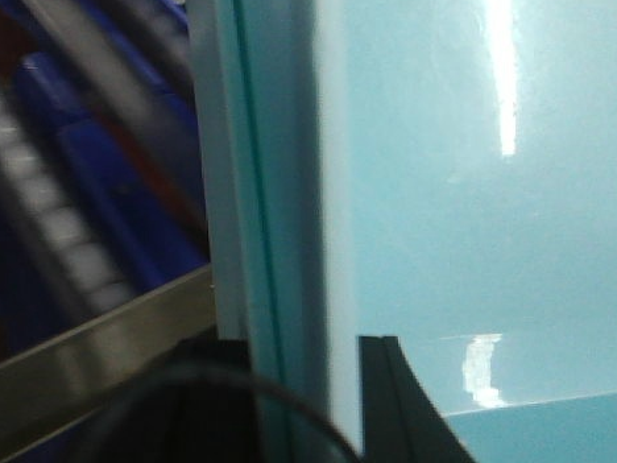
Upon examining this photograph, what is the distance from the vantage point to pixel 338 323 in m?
0.080

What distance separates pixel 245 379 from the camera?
9.1 cm

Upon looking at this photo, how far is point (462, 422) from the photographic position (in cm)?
18.0

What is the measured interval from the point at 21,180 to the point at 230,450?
1.422 ft

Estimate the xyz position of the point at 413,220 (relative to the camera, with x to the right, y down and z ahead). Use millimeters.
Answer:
(25, -3, 158)

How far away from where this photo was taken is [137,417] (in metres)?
0.081

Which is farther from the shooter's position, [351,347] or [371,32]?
[371,32]

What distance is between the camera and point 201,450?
0.079 metres

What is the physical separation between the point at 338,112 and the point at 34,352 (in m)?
0.315

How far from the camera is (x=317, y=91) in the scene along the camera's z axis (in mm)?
76

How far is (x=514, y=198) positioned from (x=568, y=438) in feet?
0.241

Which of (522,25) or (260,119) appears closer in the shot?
(260,119)

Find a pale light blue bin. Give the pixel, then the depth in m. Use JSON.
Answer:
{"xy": [529, 168], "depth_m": 0.168}

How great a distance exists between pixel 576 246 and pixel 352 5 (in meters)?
0.090

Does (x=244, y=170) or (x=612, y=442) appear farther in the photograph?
(x=612, y=442)

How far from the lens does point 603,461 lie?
19.0 centimetres

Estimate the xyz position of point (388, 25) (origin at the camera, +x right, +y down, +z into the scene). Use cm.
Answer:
(1.8, -4.8, 15.0)

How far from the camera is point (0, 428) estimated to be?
340mm
